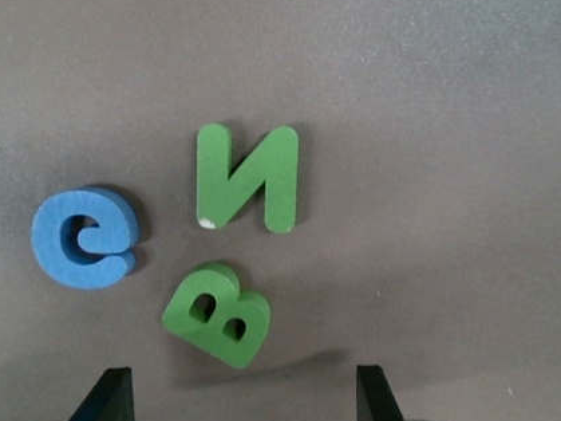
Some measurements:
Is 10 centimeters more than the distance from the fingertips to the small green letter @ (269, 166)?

yes

